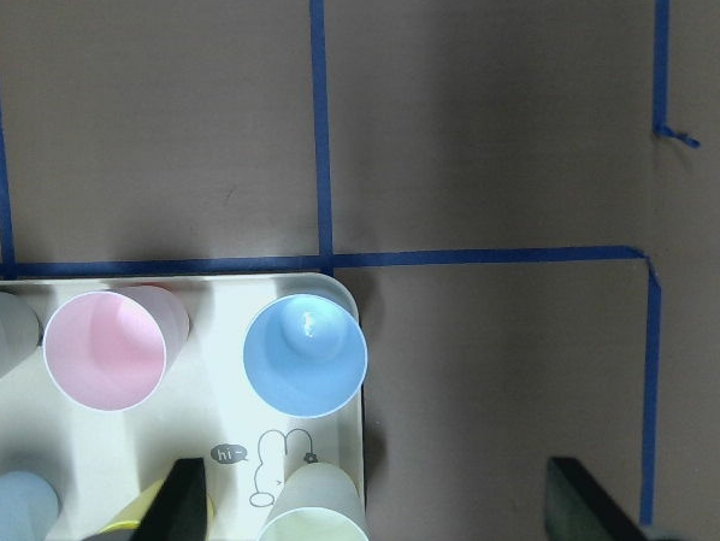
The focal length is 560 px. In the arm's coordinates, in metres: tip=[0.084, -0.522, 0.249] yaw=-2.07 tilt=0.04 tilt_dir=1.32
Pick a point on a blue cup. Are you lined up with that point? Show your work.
Blue cup: at (304, 343)
Going straight down, the gripper lands at: (367, 306)
Gap right in the image ≈ -0.046 m
Gap up in the image ≈ -0.028 m
Image right, in the arm's axes = (cos(yaw), sin(yaw)) = (cos(-2.07), sin(-2.07)) = (-0.479, -0.878)
Image up, in the arm's axes = (-sin(yaw), cos(yaw)) = (0.878, -0.479)
Move = gap right × image right + gap up × image up = -0.046 × (-0.479, -0.878) + (-0.028) × (0.878, -0.479) = (-0.003, 0.054) m
Goal = tip + move = (0.084, -0.522) + (-0.003, 0.054) = (0.081, -0.468) m
Length of the move = √((-0.003)² + 0.054²) = 0.054 m
Lined up (within 0.02 m)? 0.054 ≥ 0.02, so no
